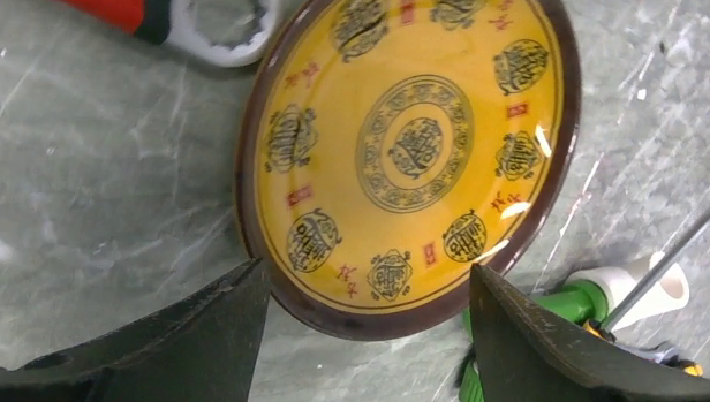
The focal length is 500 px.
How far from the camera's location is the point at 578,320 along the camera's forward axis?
10.20 inches

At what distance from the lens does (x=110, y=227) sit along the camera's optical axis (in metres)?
0.151

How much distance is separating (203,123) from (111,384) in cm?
10.0

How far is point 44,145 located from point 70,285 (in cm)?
4.3

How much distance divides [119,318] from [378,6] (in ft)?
0.425

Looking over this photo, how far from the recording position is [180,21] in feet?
0.422

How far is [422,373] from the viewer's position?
255 millimetres

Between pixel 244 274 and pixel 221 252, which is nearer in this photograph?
pixel 244 274

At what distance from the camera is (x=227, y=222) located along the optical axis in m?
0.169

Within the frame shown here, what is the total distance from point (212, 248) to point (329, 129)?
0.183 feet

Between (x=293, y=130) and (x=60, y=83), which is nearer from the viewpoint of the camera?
(x=60, y=83)

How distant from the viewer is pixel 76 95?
0.135 metres

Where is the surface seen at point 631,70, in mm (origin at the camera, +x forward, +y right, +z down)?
(246, 142, -67)

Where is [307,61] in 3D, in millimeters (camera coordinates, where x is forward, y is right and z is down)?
(153, -14, -42)

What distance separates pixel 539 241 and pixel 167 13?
21.1 cm

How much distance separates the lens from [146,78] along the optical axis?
0.141 metres

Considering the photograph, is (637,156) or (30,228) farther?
(637,156)

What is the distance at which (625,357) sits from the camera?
7.5 cm

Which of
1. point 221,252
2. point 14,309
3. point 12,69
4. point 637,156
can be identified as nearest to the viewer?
point 12,69

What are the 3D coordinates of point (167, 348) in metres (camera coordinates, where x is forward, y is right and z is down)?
(0.083, -0.031, 0.024)

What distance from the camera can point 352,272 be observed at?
7.72 inches

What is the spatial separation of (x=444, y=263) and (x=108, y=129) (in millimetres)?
140

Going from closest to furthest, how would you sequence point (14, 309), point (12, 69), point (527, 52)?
point (12, 69) → point (14, 309) → point (527, 52)
